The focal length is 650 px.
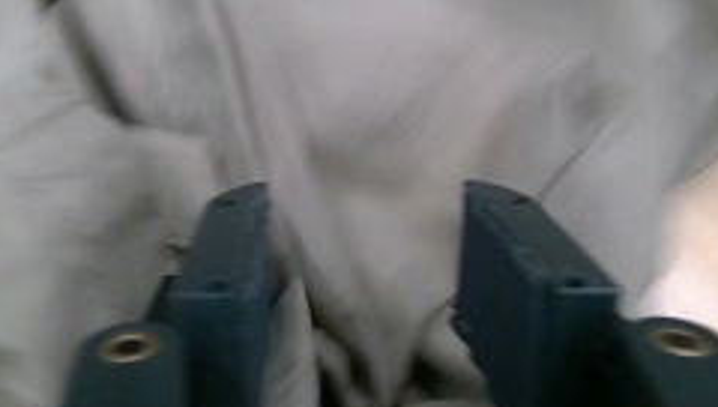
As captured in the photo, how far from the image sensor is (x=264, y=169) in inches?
5.81

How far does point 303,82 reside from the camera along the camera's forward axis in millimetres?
160

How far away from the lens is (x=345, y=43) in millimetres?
163

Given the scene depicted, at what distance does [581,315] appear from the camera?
0.241 ft

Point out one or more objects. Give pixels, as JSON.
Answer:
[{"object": "garment", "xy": [354, 25]}]
